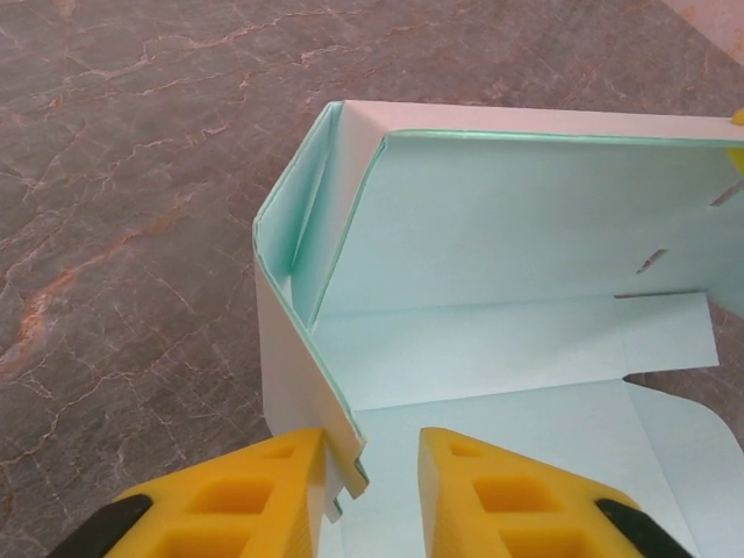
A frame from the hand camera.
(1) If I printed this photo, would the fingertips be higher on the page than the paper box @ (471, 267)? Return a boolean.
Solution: False
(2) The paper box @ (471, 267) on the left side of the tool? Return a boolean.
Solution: False
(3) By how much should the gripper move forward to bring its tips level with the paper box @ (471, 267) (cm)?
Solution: 8.8
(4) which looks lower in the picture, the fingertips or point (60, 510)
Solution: Point (60, 510)
